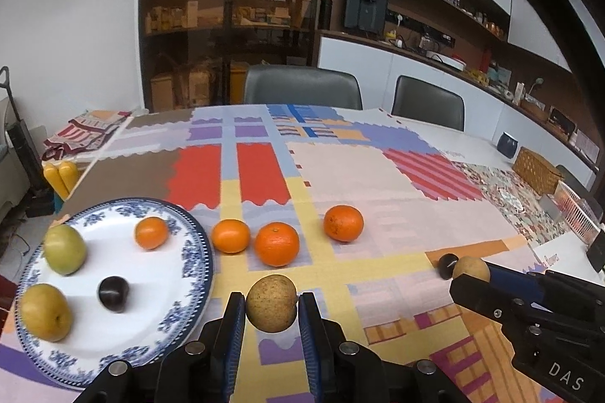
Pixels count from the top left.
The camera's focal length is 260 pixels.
If a plate must go to the left of both the yellow fruit @ [273, 296] and the green fruit @ [65, 249] in the image, which one must it go beside, the green fruit @ [65, 249] or the yellow fruit @ [273, 296]?
the green fruit
Seen from the camera, does reaching the green fruit @ [65, 249] from its right put the hand between the small orange @ [277, 241] and the green fruit @ [65, 249]?
yes
If the blue-rimmed plate @ [170, 277] swapped spots with whatever lies at the centre of the frame, would the centre item head right or left?
left
